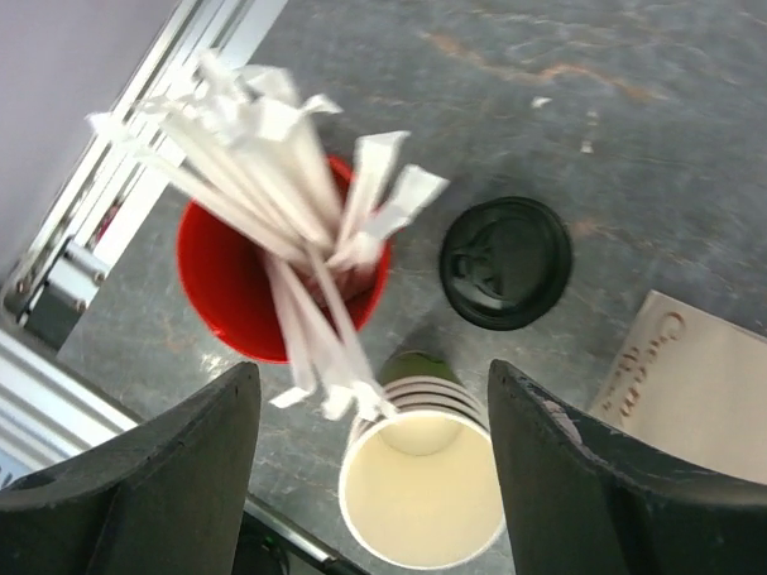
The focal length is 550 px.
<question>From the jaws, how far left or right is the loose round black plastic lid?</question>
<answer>Right 9.2 centimeters.</answer>
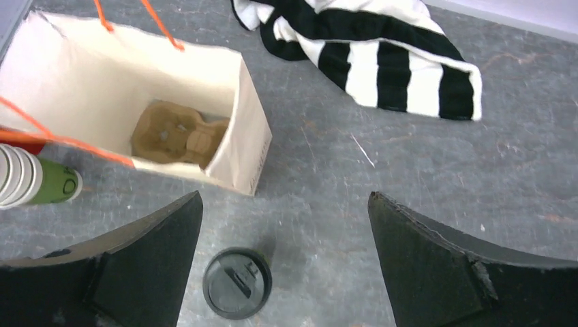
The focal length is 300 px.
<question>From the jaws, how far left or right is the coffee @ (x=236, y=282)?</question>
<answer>Left 6.3 centimeters.</answer>
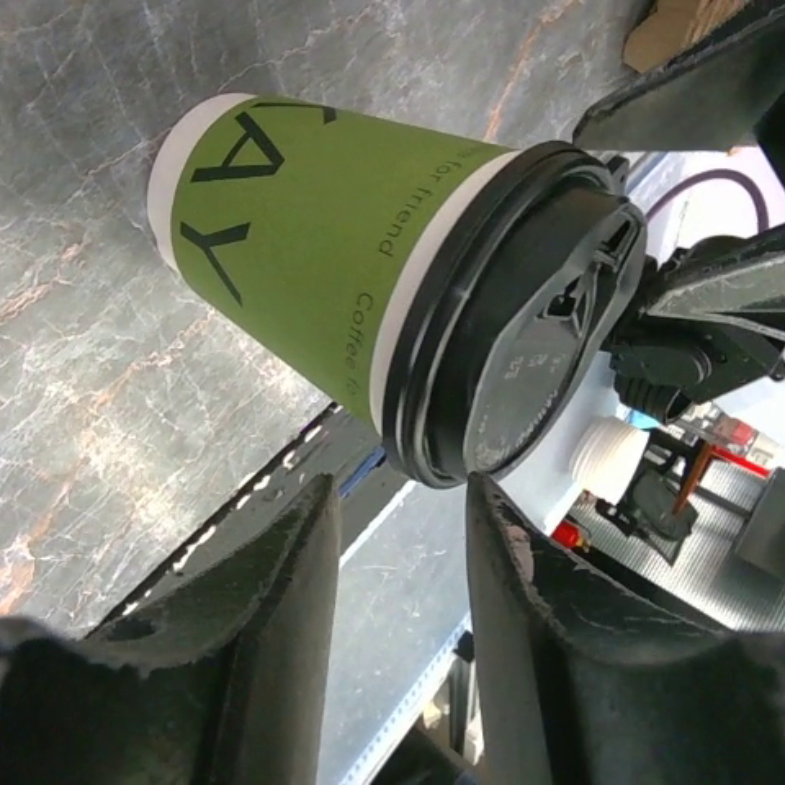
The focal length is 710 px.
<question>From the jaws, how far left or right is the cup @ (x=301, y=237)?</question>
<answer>Left 2.1 centimeters.</answer>
